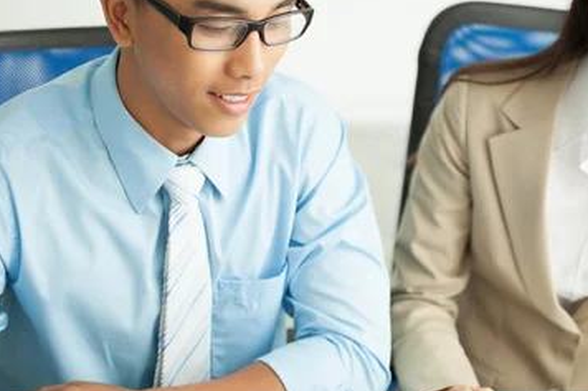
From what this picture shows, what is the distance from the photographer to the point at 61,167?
1.40 meters

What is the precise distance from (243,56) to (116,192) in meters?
0.26

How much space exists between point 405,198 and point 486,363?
0.37 metres

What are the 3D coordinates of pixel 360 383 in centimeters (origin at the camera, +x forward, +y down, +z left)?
(139, 25, -9)

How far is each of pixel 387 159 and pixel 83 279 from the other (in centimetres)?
263

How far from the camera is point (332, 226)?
5.10ft

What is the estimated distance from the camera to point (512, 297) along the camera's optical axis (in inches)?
68.5

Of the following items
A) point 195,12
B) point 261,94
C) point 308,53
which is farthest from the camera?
point 308,53

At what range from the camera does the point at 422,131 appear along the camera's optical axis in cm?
194

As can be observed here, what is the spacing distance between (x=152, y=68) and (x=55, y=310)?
35 centimetres

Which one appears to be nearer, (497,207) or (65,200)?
(65,200)

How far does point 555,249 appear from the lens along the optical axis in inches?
67.9

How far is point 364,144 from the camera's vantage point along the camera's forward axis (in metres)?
3.98

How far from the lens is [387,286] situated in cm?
154

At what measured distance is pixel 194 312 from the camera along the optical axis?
1.45m

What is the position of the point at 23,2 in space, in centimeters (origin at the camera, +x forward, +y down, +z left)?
(343, -62, 86)

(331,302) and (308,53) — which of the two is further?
(308,53)

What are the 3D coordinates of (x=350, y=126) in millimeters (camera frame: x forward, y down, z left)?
(3929, -258, -212)

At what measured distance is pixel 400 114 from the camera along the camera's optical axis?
12.9 feet

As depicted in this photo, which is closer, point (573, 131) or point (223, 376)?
point (223, 376)

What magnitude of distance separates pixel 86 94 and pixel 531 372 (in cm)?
87

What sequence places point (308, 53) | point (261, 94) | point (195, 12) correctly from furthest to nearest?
point (308, 53)
point (261, 94)
point (195, 12)

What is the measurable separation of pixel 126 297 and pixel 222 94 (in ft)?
1.01
